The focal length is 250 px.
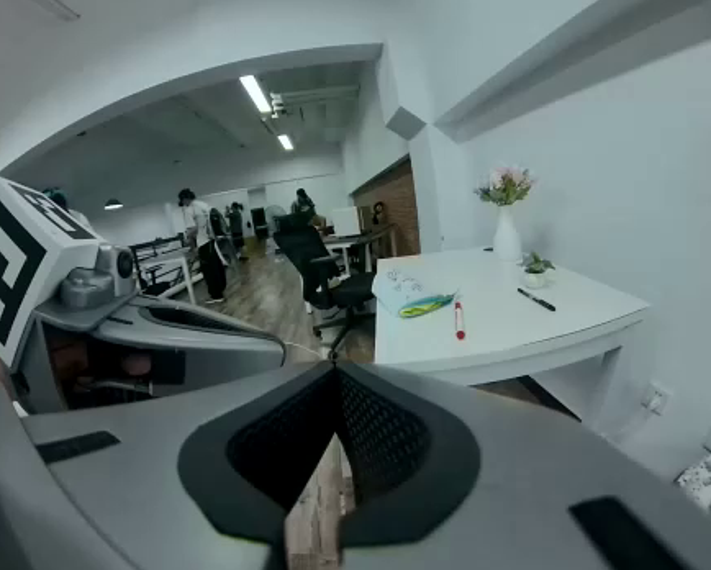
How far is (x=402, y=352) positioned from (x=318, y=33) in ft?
6.270

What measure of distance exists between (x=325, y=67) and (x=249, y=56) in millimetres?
2120

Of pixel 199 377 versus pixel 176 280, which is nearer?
pixel 199 377

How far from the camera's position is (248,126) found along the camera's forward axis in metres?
3.921

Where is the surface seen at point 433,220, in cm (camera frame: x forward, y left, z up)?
(158.6, -53.0, 42.4)

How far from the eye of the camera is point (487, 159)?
111.0 cm

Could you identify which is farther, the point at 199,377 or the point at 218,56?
the point at 218,56

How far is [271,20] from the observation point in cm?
102.6

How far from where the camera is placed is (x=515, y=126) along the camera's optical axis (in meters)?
0.836

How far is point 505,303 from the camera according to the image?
529 mm

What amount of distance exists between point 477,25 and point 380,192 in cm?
321.5

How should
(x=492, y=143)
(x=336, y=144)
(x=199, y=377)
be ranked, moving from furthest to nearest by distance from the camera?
(x=336, y=144) → (x=492, y=143) → (x=199, y=377)

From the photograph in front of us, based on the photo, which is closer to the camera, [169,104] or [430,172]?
[430,172]

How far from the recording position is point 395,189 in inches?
118.25

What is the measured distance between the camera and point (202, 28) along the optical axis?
3.183 feet

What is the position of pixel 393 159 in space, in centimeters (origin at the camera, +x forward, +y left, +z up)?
(234.3, -41.9, 129.5)

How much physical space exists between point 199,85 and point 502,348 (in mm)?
2268

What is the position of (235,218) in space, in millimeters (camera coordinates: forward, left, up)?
(4362, 2359, 1244)

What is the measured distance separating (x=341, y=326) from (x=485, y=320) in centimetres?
169.0

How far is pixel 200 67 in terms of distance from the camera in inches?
42.54

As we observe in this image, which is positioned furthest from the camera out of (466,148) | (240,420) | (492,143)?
(466,148)

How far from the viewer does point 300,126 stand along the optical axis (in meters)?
4.139

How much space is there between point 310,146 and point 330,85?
55.96 inches
